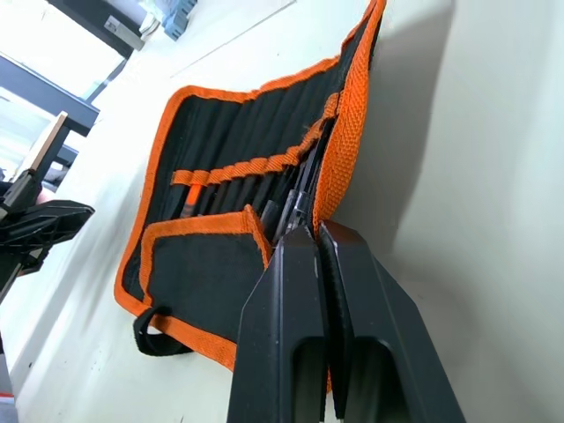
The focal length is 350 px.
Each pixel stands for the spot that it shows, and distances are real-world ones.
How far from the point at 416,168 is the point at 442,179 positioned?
11 millimetres

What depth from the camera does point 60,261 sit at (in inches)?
16.93

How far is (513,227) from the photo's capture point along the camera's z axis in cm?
9.5

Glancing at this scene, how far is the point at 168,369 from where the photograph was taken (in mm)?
176

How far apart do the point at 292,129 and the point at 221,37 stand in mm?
255

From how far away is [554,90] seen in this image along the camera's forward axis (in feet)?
0.338

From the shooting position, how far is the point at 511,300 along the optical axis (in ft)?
0.289

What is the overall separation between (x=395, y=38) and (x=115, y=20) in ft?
2.483

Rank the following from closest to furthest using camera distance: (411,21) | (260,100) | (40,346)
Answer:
(411,21)
(260,100)
(40,346)

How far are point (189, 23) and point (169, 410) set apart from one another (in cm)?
54.8

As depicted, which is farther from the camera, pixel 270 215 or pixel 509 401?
pixel 270 215

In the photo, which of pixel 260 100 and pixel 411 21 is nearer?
pixel 411 21

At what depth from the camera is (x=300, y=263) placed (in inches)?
2.78

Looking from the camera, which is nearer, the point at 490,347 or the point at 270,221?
the point at 490,347

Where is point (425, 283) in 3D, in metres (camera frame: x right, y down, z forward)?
(0.044, 0.022, 0.105)

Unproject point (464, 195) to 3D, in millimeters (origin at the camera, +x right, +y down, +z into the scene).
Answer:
(58, -5, 109)

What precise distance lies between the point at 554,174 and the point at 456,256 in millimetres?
34

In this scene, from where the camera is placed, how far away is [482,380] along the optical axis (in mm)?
85

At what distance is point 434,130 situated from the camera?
0.127 meters

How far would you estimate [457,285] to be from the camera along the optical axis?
0.098m

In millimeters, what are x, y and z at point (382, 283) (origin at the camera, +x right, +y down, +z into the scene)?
(20, 15, 69)

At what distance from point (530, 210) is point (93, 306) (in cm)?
31.3

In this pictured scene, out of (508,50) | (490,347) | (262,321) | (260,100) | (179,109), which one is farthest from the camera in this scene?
(179,109)
